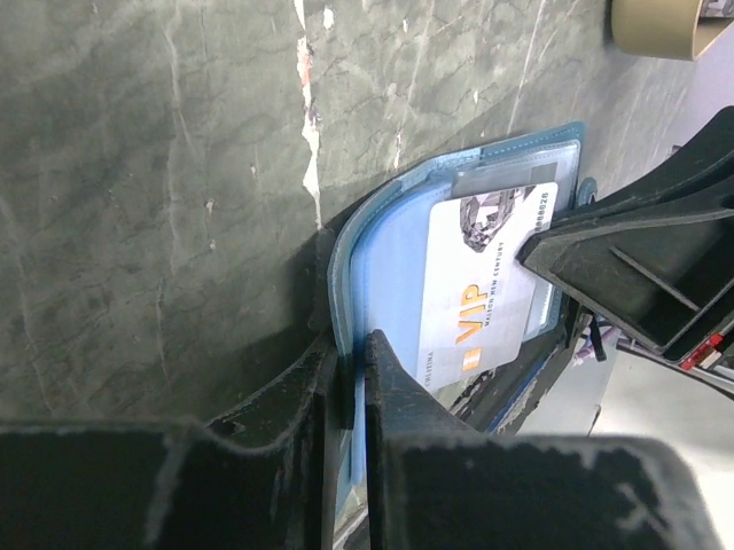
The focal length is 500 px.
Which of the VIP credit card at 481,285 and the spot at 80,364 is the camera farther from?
The VIP credit card at 481,285
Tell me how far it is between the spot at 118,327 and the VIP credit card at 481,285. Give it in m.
0.127 metres
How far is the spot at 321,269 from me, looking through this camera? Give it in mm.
145 millimetres
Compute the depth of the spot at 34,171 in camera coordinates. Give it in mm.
80 millimetres
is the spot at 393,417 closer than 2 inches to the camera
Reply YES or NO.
NO
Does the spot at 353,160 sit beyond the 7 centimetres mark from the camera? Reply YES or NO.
YES
